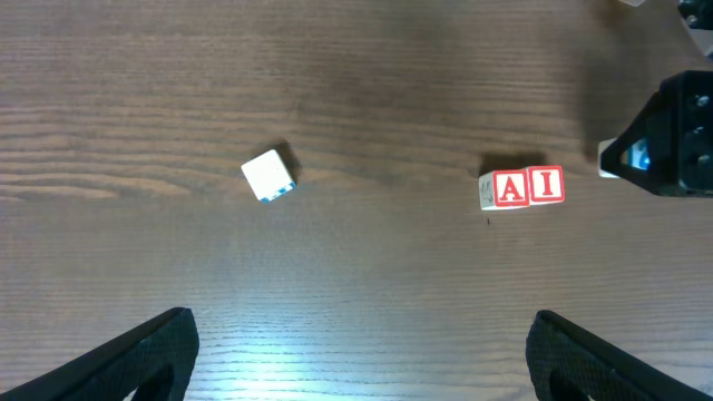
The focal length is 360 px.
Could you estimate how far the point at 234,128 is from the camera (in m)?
0.313

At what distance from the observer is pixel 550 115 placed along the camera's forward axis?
332 millimetres

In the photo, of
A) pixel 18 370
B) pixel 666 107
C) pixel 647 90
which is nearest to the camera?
pixel 666 107

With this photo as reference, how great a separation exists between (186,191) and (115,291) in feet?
0.326

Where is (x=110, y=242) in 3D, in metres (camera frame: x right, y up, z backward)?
(-0.206, -0.034, -0.298)

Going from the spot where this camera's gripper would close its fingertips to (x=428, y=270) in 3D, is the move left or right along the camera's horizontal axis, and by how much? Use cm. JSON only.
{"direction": "right", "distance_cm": 6.0}

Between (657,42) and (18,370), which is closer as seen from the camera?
(18,370)

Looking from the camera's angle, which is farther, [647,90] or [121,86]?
[647,90]

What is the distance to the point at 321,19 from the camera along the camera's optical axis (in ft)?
1.075

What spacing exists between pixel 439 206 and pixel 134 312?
270mm

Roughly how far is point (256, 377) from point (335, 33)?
0.998 ft

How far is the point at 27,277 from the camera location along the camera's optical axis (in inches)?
11.44

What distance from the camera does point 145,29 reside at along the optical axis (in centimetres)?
31.6

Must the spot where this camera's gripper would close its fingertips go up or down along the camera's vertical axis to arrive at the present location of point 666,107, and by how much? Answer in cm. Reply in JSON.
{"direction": "up", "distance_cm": 8.8}

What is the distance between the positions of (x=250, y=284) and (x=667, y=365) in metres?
0.372

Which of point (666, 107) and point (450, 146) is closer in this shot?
point (666, 107)

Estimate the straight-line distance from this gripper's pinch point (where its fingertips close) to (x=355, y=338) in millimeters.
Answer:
223

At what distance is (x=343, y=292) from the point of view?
1.003ft

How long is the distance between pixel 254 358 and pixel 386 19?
318mm

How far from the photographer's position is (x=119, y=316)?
11.52 inches

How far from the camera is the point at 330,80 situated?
1.057 feet

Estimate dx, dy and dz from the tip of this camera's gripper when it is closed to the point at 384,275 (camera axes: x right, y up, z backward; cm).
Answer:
(2.3, -3.0, -21.4)

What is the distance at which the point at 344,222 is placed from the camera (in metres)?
0.311

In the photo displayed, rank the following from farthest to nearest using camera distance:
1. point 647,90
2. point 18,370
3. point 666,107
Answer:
point 647,90 > point 18,370 > point 666,107

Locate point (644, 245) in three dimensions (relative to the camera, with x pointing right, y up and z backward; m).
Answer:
(0.260, -0.041, -0.326)

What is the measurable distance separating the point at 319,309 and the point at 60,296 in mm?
210

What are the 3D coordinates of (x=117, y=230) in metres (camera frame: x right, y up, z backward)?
(-0.201, -0.024, -0.299)
